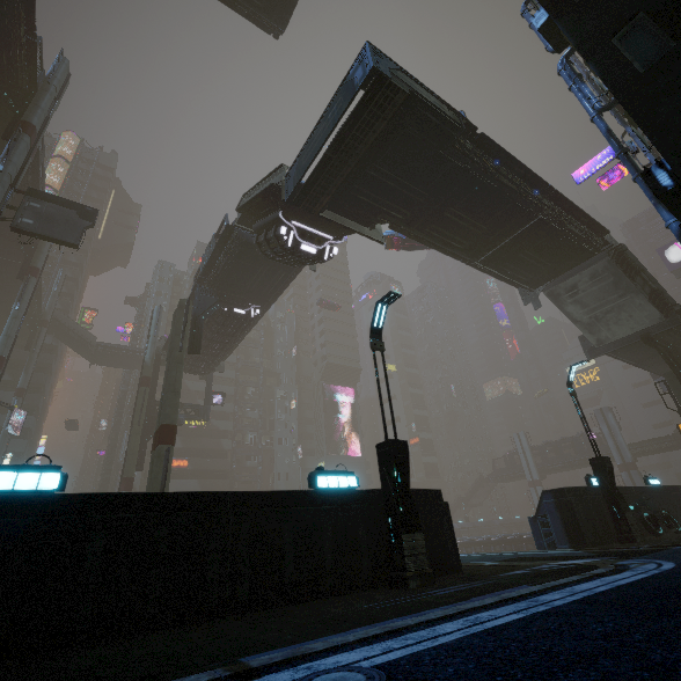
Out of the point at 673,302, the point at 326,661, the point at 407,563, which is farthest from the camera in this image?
the point at 673,302

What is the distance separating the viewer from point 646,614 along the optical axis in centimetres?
403

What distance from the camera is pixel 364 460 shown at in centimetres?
7383

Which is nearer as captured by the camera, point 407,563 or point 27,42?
point 407,563

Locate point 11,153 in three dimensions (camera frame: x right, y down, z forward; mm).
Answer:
(-18851, -10721, 20871)

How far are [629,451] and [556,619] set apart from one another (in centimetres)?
6322

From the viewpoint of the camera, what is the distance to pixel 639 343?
84.5 feet

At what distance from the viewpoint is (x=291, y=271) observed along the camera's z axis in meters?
25.0

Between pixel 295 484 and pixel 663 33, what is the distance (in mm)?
67747

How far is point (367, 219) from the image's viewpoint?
686 inches

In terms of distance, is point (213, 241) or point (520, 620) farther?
point (213, 241)

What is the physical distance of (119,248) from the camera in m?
71.9

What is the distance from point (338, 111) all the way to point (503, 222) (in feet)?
33.6

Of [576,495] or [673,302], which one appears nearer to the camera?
[576,495]

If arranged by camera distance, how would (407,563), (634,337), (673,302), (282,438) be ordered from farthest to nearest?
(282,438) → (634,337) → (673,302) → (407,563)

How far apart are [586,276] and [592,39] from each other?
61.8 feet

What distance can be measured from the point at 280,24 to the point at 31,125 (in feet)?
54.5

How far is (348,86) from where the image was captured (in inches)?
487

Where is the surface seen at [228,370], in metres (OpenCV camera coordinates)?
(-19.50, 5.01, 64.40)

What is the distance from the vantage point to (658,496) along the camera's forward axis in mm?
17864

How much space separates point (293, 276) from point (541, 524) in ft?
66.3

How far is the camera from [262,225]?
19.6m

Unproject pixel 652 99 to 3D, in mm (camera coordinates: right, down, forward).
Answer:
(5541, -4305, 6528)
